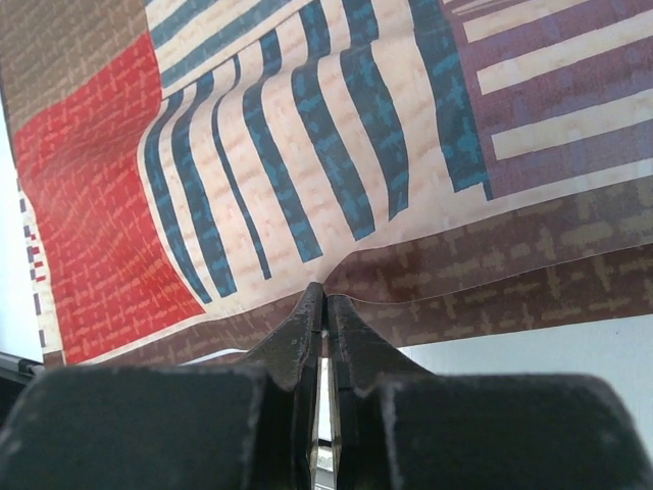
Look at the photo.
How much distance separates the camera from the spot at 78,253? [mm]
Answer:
264 millimeters
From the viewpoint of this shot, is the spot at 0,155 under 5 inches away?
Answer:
no
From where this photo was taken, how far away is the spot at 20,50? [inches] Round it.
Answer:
12 inches
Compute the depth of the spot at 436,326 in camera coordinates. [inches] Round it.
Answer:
6 inches
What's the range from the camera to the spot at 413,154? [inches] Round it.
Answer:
6 inches
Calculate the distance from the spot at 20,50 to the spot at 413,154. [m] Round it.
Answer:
0.32 meters
